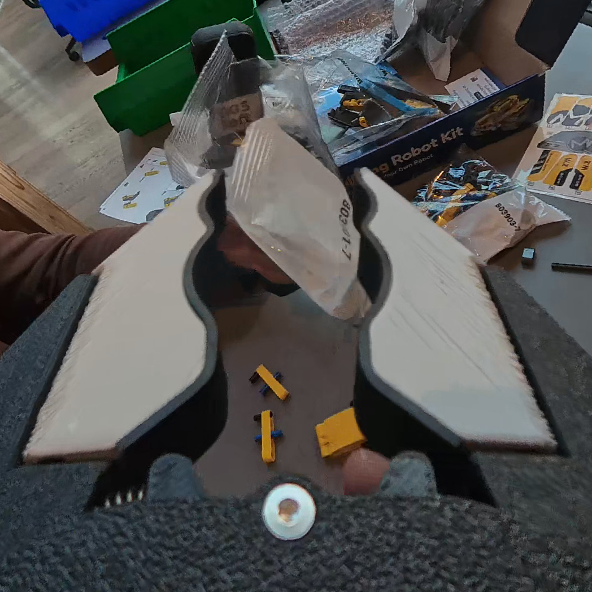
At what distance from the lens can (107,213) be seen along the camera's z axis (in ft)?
2.11

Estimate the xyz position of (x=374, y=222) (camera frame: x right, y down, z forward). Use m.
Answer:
(0.019, -0.019, 0.108)

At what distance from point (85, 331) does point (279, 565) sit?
0.05 metres

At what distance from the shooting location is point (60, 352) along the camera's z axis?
0.255 feet

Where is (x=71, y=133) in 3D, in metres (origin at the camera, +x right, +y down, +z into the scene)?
(-1.321, -0.969, 2.522)

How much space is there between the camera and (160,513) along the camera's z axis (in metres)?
0.06

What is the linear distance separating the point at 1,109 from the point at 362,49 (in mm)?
3697

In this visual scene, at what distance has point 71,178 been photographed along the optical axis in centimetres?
223.1

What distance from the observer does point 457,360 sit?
7.8cm

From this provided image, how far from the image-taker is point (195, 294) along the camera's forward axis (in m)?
0.09

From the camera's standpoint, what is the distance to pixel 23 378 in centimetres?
7.4

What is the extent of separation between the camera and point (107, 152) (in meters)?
2.22

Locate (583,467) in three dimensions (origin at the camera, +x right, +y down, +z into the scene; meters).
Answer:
(0.038, 0.022, 0.065)

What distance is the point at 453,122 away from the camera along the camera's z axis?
409 mm
